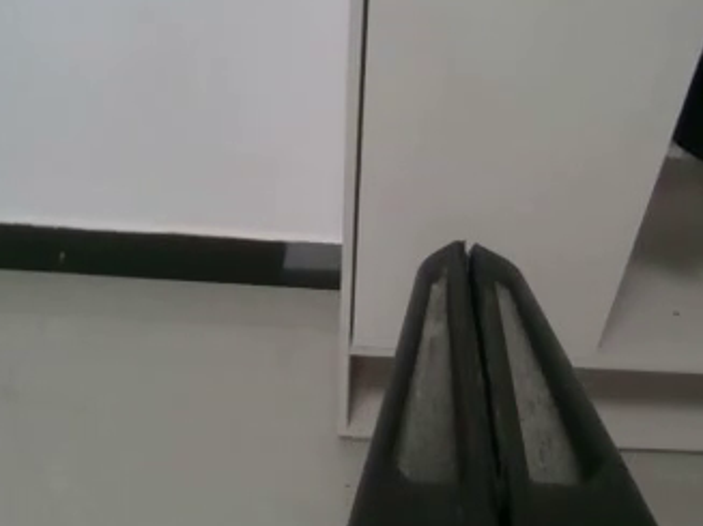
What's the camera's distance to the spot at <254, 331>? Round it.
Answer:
22 in
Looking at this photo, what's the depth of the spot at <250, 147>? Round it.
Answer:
21 in
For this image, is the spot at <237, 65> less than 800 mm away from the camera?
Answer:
yes
